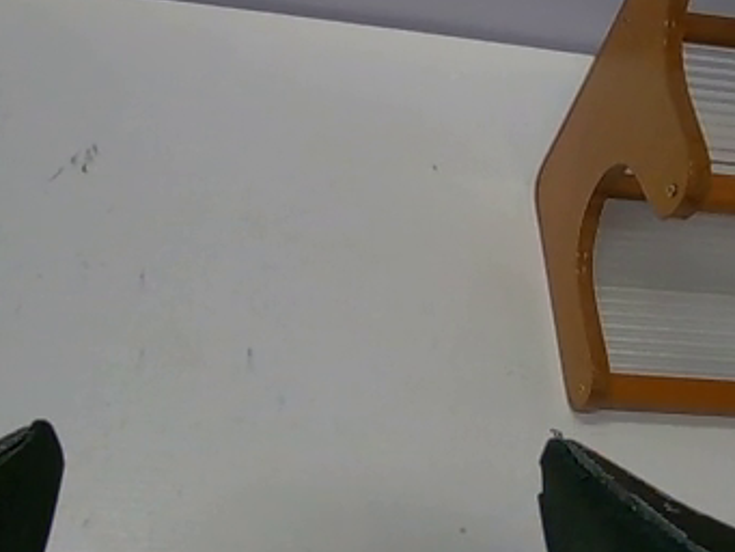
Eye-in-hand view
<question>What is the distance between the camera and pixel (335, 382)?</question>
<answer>50.8cm</answer>
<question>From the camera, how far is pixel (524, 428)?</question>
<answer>51.1cm</answer>
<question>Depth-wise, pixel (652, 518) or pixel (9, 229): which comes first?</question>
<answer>Pixel (652, 518)</answer>
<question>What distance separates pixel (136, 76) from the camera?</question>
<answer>62.4cm</answer>
